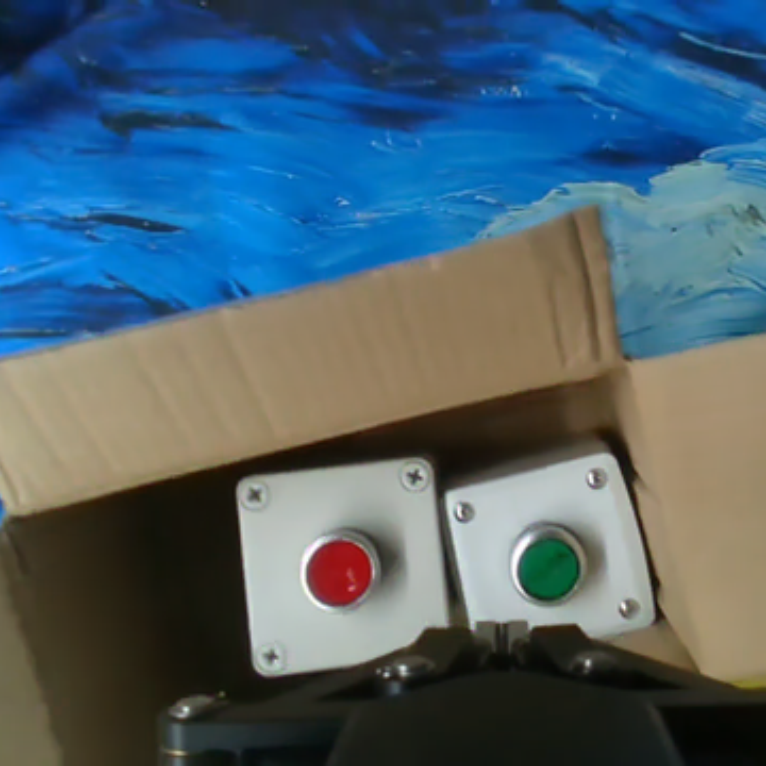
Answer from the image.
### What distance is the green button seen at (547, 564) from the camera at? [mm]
About 359 mm.

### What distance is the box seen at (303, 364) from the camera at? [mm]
About 291 mm.

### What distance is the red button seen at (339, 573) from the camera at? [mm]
About 349 mm.

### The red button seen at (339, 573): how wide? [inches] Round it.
About 1 in.

